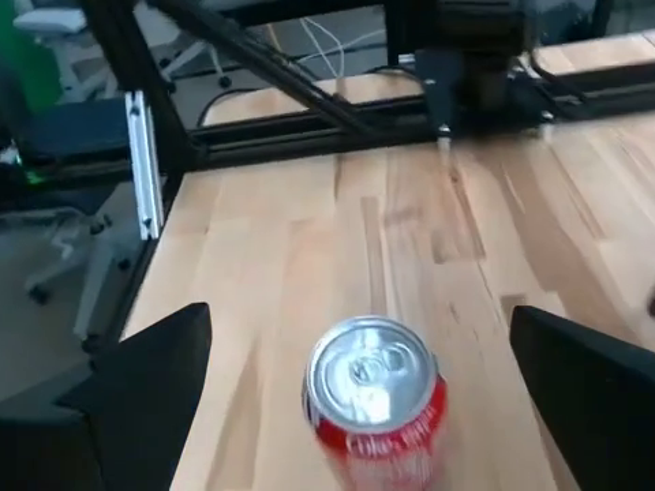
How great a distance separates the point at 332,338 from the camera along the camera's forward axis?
203 millimetres

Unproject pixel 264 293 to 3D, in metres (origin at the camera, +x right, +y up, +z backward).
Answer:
(-0.056, -0.042, -0.388)

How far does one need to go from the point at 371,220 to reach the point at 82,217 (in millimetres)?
1131

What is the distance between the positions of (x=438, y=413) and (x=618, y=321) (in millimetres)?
208

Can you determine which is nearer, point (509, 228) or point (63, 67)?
point (509, 228)

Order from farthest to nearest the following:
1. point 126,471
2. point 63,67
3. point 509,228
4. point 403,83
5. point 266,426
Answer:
point 63,67, point 403,83, point 509,228, point 266,426, point 126,471

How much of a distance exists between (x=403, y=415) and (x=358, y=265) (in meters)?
0.222

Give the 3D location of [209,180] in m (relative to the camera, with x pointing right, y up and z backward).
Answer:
(-0.140, 0.077, -0.524)

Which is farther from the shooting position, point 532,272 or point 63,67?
point 63,67

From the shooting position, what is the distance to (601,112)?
47.6 centimetres

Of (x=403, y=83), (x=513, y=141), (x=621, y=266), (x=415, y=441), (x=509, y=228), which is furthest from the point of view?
(x=403, y=83)

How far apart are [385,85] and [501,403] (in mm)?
456

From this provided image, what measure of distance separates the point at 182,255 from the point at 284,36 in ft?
7.721

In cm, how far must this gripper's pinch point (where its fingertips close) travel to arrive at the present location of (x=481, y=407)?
21.9

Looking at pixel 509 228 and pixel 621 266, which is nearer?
pixel 621 266

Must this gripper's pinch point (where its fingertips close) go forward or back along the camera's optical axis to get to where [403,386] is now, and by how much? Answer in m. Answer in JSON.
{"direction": "forward", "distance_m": 0.074}

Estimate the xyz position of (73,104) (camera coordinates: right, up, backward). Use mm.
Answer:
(-807, 448, -1392)

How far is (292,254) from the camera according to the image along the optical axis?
0.415m

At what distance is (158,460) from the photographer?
0.079m

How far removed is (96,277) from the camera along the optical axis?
1.463 meters

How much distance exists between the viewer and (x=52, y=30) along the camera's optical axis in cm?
134.9

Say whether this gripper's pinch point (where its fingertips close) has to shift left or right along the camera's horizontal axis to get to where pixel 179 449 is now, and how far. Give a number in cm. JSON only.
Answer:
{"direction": "left", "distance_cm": 4.1}

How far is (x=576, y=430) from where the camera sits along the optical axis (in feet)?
0.272

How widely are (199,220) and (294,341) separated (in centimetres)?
19.7

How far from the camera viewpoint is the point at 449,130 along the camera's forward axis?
46.9cm

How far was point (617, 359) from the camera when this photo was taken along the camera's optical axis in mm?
74

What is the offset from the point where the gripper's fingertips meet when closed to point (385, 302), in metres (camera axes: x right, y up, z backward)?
(0.036, -0.028, -0.251)
